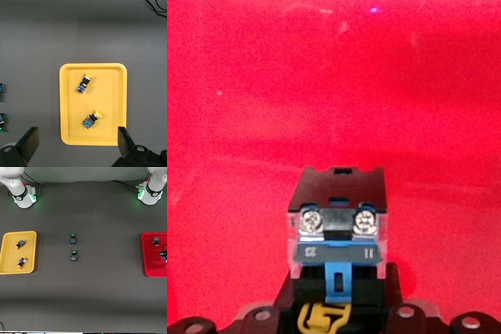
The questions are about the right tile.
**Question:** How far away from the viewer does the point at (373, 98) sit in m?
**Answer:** 0.162

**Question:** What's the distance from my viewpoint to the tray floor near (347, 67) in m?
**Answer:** 0.157

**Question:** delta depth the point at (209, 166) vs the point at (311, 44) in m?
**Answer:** 0.033

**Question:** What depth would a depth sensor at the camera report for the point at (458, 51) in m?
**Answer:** 0.148

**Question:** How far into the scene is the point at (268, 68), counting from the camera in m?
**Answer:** 0.162

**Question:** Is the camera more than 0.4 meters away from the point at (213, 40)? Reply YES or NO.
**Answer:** NO

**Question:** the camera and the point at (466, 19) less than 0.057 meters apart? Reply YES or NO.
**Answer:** NO

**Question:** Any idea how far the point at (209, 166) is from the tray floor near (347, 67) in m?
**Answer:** 0.083

